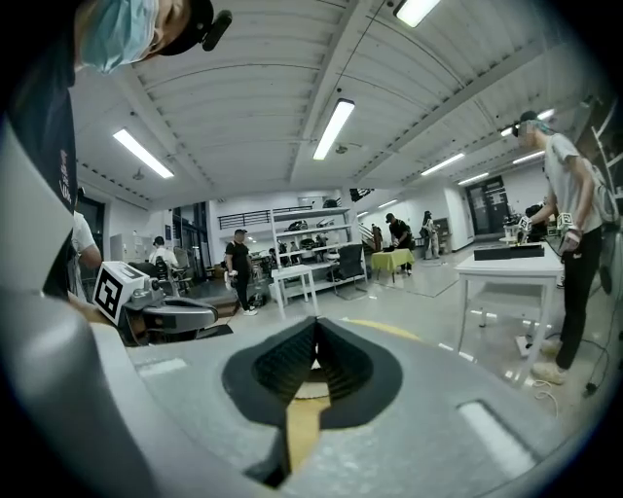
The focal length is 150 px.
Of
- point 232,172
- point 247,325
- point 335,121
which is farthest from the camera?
point 232,172

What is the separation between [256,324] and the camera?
2.140 metres

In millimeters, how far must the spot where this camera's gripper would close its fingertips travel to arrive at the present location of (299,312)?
2564

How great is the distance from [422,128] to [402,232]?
7.792 ft

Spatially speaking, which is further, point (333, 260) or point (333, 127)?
point (333, 260)

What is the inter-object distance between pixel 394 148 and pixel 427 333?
3.363 metres

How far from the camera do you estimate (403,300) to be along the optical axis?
210.8cm

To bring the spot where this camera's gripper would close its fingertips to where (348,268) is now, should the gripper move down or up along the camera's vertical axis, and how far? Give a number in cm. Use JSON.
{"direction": "down", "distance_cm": 40.6}

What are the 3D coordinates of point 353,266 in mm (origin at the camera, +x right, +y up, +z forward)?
(758, -430, 2745)

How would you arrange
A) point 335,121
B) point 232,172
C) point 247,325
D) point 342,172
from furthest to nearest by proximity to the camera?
point 342,172 > point 232,172 > point 247,325 > point 335,121

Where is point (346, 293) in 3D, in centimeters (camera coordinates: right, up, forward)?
(66.8, -102.5, 296.8)

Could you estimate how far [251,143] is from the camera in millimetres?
2098

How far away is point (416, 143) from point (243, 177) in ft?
13.322

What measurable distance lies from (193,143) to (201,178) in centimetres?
100.7

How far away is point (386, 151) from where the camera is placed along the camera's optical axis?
2549 mm

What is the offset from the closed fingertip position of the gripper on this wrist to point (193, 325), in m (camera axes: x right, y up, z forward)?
(-0.155, -0.055, 0.042)

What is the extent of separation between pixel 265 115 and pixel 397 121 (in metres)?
2.186

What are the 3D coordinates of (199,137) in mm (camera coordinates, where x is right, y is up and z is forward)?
(-1746, 1625, 1591)

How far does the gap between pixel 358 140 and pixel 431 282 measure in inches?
124.47

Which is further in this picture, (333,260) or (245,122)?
(333,260)

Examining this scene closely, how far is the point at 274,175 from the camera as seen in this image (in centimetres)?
339.3

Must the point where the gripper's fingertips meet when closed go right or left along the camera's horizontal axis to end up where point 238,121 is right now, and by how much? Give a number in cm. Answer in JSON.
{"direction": "left", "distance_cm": 106.4}

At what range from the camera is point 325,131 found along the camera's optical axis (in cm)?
171.6

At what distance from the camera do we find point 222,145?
6.334 feet

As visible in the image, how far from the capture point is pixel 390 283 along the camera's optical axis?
3016 mm

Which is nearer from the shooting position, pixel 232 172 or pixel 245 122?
pixel 245 122

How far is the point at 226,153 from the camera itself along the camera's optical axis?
7.093 ft
